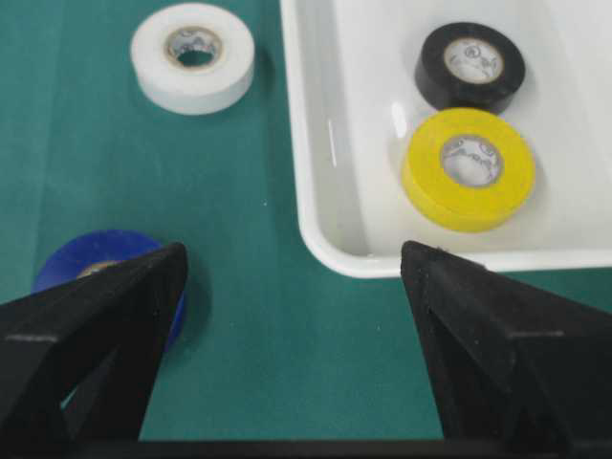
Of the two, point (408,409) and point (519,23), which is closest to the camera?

Of point (408,409) and point (519,23), the lower depth value goes to point (408,409).

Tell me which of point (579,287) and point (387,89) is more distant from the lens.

As for point (579,287) and point (387,89), the farther away is point (387,89).

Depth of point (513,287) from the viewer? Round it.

Measured from the camera, point (513,287) is 11 centimetres away.

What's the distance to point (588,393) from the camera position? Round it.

From where the picture was taken, point (588,393) is about 8 centimetres away.

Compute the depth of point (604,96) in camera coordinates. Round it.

In camera coordinates, point (604,96) has a depth of 40 centimetres.

